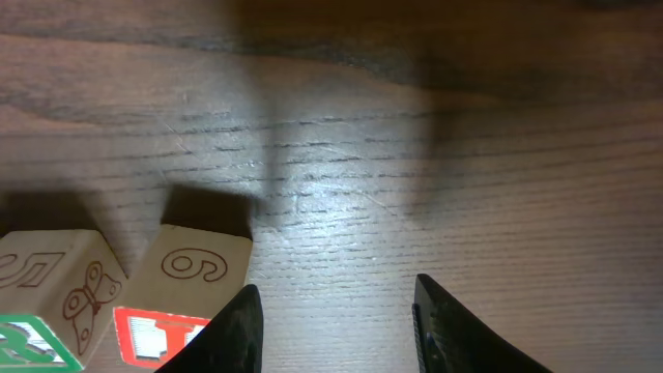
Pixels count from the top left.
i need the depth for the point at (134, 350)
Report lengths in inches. 3.7 inches.
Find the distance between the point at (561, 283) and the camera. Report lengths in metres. 0.124 metres.
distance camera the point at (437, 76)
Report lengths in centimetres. 7.9 centimetres.
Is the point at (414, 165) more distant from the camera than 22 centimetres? Nope.
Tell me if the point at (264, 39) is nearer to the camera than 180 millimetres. Yep.
